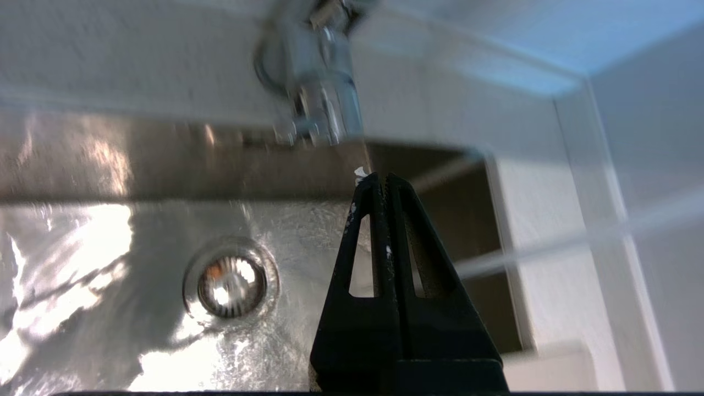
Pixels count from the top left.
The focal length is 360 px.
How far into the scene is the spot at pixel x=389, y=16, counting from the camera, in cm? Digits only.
36.5
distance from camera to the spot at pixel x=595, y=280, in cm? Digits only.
45.0
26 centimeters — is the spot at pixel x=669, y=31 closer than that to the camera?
no
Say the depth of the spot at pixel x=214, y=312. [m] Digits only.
0.424
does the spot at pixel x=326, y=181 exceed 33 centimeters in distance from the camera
yes
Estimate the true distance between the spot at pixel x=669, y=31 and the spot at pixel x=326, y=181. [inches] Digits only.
17.6
